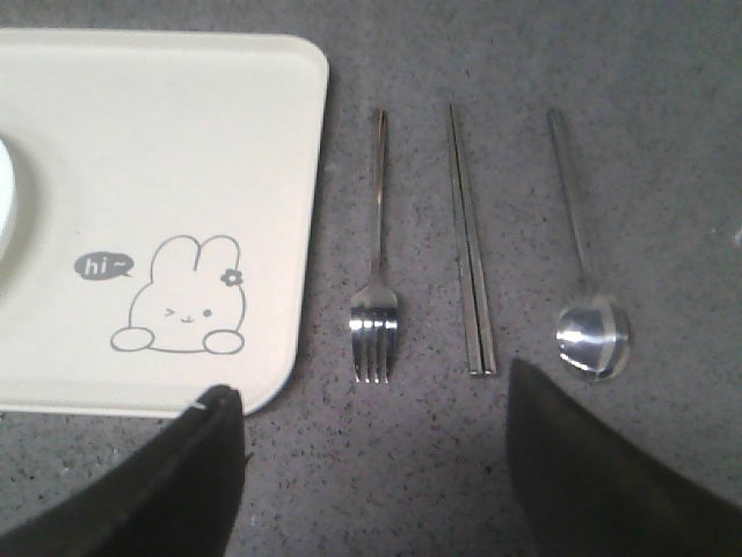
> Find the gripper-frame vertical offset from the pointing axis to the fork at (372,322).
Down 0.061 m.
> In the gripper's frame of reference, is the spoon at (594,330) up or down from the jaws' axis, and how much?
Down 0.064 m.
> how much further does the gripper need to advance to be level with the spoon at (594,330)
About 0.167 m.
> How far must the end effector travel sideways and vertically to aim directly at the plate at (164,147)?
Left 0.131 m, up 0.014 m.
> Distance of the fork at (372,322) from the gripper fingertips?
About 0.181 m.
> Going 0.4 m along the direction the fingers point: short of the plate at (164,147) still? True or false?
False.
